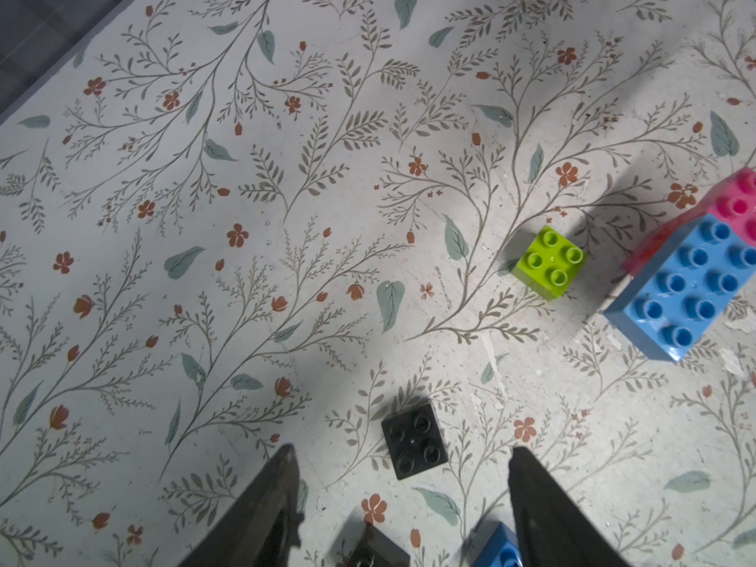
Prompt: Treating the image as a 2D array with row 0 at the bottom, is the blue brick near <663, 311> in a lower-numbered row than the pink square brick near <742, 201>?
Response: yes

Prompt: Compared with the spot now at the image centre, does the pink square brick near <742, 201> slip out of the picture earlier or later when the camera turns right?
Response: later

